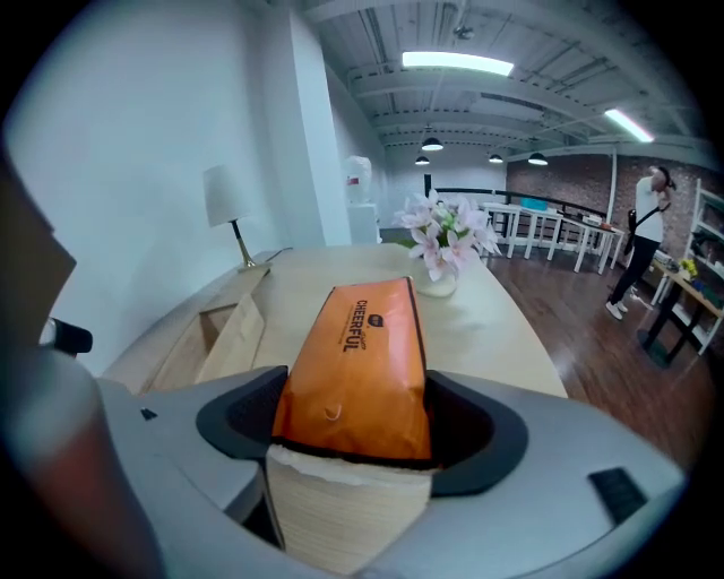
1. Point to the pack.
[360, 363]
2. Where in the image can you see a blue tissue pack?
The camera can't see the blue tissue pack from here.
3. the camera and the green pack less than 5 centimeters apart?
This image doesn't seem to have a green pack in it.
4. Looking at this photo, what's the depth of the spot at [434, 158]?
Approx. 393.6 centimeters
